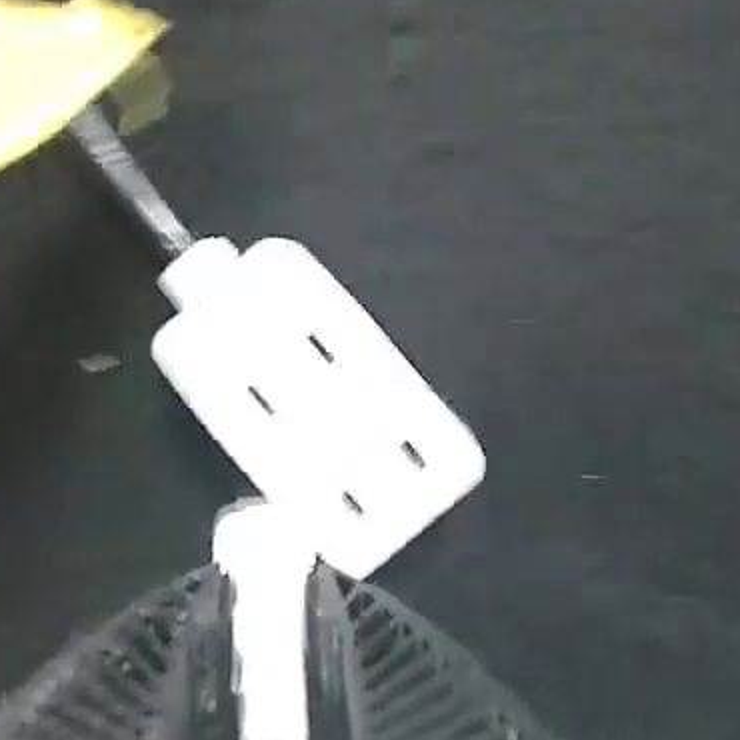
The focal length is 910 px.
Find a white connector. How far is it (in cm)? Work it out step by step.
Location: (283, 365)
Edge pixels: (185, 252), (422, 528)
Span in the image = sqrt((422 - 185)**2 + (528 - 252)**2) = 364 px
Real span ~ 5.7 cm
Depth = focal length * real span / span in the image = 910 * 5.7 / 364 = 14.2 cm
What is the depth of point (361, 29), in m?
0.143
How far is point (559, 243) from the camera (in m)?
0.149
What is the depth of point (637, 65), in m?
0.146
